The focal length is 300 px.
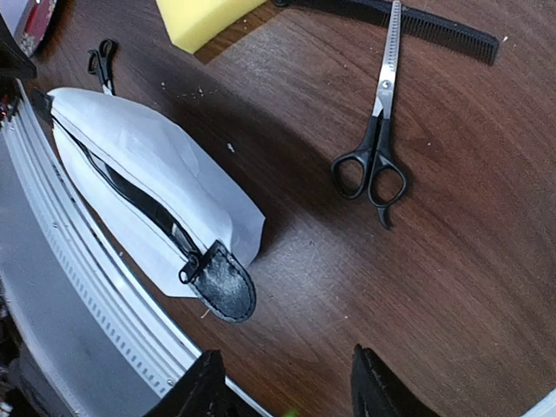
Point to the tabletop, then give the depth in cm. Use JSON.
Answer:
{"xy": [486, 261], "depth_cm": 17.2}

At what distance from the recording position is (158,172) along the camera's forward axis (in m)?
0.152

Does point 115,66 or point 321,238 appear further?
point 115,66

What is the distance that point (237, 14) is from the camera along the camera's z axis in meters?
0.209

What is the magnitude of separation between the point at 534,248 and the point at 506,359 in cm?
9.4

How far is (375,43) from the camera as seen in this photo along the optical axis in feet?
0.604

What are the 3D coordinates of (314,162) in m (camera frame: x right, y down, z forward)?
(0.024, -0.032, 0.210)

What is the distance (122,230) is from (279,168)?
120 mm

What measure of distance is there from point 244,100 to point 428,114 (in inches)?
5.51

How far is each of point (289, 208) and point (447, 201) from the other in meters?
0.115

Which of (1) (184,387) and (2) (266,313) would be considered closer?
(1) (184,387)

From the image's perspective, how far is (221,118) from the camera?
23.3 centimetres

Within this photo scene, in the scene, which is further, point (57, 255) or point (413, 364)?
point (57, 255)

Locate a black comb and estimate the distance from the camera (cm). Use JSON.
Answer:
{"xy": [433, 27], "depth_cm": 16.5}

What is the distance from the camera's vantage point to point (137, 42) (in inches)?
10.33

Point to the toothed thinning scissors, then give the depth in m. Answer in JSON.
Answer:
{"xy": [378, 130], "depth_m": 0.188}

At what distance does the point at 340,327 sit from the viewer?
216mm

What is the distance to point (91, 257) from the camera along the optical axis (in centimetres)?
32.1

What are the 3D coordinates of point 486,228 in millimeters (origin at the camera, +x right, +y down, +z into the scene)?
(142, 15, 171)

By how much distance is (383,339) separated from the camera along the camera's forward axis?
205 millimetres
